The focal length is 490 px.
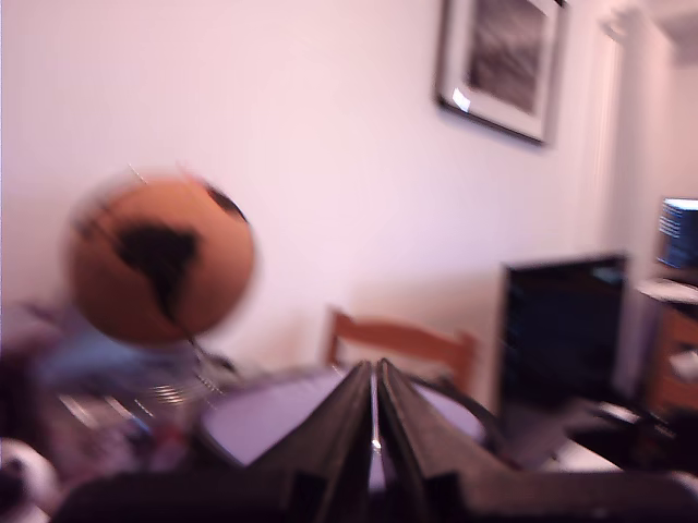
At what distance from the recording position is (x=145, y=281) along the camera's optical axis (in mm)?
591

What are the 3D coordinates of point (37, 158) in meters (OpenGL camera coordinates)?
(-0.433, 0.139, -0.682)

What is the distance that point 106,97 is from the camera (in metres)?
0.736

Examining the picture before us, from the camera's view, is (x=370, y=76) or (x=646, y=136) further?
(x=646, y=136)

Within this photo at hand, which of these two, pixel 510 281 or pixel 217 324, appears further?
pixel 510 281

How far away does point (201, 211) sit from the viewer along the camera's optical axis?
0.637m

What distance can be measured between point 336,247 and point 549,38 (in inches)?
43.64

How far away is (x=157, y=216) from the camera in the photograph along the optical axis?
23.84 inches

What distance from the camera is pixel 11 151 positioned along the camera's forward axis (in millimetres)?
661

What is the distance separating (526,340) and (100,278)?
0.862 meters

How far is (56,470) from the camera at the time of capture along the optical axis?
53.3 cm

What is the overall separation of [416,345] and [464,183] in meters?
0.618

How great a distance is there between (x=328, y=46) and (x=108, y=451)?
0.826 m

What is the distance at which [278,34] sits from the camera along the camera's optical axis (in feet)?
3.049

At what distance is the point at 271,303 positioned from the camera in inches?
38.81

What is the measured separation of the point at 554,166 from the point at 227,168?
4.141ft

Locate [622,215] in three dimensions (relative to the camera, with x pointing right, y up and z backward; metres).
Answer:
(1.109, 0.184, -2.045)

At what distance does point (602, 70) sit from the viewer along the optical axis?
1.911 m

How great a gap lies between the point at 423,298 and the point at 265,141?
2.063 ft

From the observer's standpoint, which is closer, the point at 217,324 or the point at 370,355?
the point at 217,324

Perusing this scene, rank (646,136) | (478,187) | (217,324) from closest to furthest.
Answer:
(217,324) < (478,187) < (646,136)

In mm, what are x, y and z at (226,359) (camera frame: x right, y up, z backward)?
(-209, -164, -816)

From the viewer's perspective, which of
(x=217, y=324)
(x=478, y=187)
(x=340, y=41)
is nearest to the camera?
(x=217, y=324)
